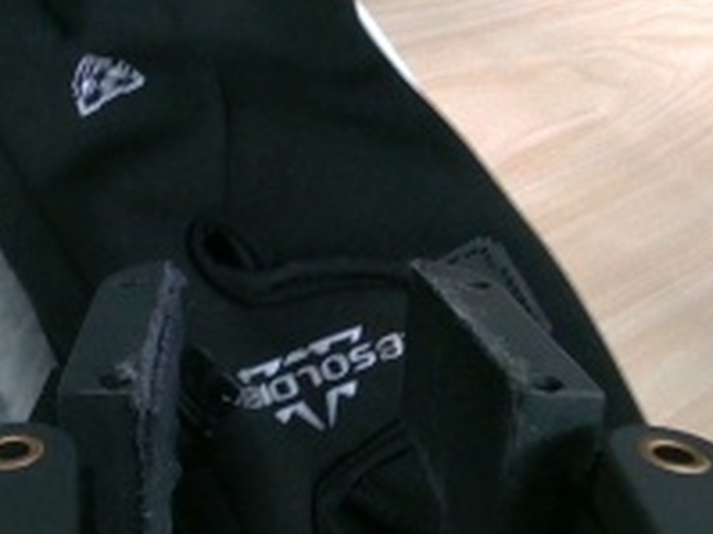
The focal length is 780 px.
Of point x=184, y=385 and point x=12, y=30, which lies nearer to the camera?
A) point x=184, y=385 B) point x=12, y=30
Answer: A)
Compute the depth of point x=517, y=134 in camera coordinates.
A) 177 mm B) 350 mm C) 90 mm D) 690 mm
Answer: B)
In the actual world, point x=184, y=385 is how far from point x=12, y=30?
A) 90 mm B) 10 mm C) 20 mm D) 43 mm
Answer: A)
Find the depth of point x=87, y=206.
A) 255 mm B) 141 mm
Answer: B)
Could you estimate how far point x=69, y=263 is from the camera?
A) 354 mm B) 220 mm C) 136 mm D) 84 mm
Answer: C)
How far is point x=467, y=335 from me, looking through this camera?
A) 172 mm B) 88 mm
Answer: B)
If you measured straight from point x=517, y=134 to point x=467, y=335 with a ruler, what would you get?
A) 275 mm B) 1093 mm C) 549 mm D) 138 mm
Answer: A)
